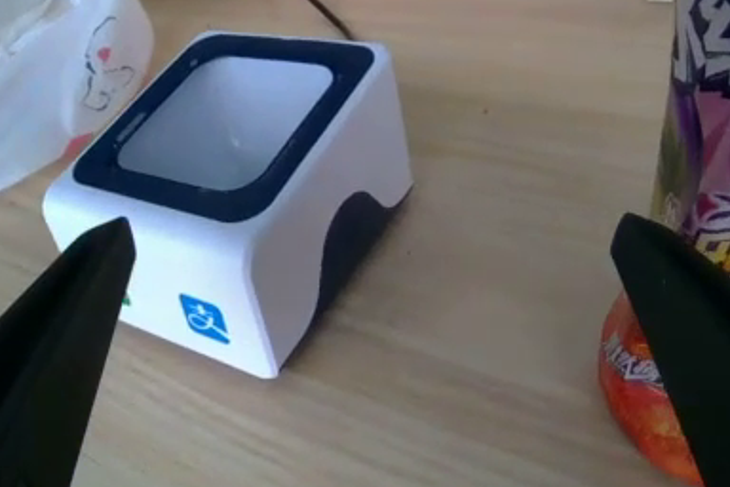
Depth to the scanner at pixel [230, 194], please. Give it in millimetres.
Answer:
189mm
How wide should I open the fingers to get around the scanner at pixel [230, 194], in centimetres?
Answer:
10.5cm
